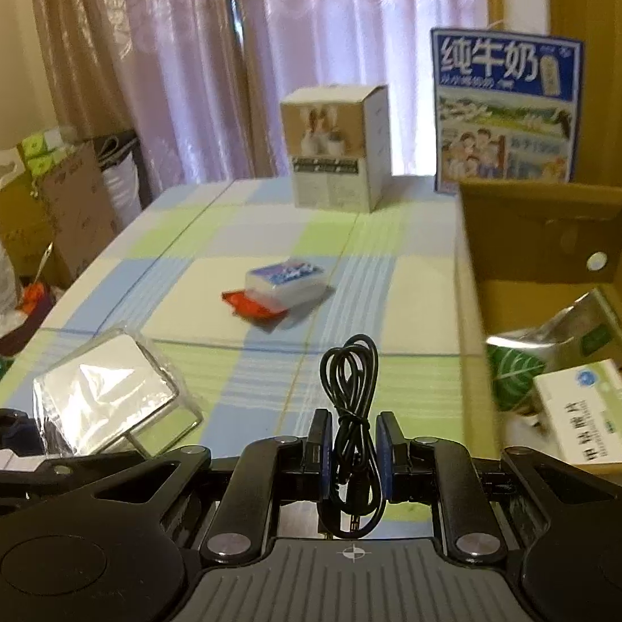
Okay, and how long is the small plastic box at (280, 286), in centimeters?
close to 9.2 centimeters
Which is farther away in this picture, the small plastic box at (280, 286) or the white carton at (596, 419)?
the small plastic box
